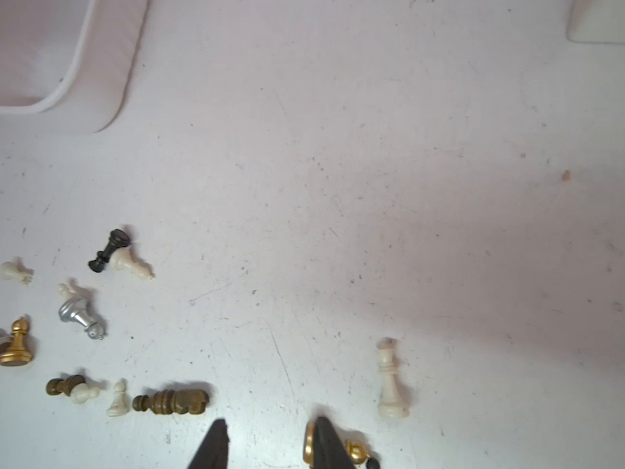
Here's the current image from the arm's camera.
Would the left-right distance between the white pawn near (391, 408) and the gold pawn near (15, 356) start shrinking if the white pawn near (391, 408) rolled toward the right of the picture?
no
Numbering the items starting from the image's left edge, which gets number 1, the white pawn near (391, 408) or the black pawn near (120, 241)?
the black pawn
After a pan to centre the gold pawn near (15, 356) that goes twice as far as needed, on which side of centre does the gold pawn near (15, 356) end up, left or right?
right
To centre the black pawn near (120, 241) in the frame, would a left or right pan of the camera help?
left
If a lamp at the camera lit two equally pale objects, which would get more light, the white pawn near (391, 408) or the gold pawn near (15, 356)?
the white pawn
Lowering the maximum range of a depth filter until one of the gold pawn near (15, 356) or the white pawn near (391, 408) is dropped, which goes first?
the gold pawn
